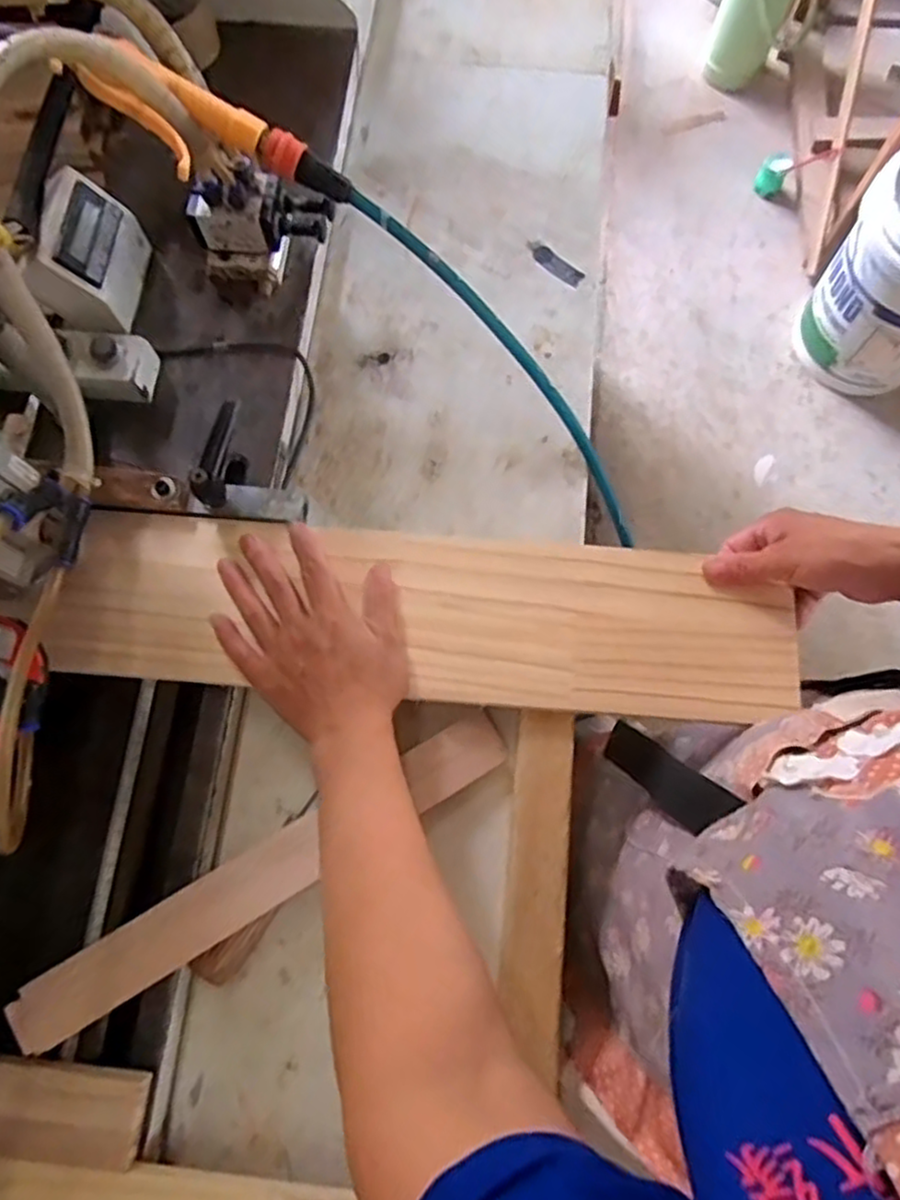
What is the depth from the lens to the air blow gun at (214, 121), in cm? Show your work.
Edges: (75, 67), (352, 196)
True span parallel to the image plane ≈ 20.3 cm
Apparent span = √((352 − 75)² + (196 − 67)²) = 306 px
Focal length ≈ 700 px
Distance = focal length × true span ÷ apparent span = 700 × 20.3 ÷ 306 = 46.4 cm
